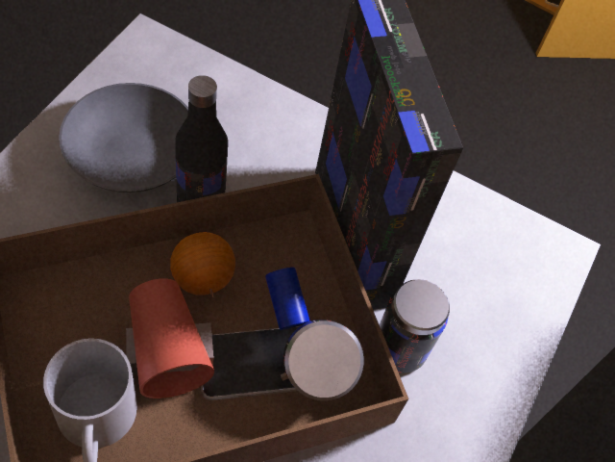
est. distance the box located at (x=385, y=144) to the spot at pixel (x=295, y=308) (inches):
8.4
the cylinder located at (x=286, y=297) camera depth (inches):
36.2
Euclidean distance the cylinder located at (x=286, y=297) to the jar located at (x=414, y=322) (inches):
5.6
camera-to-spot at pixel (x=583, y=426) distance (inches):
47.8
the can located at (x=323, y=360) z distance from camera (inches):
35.2
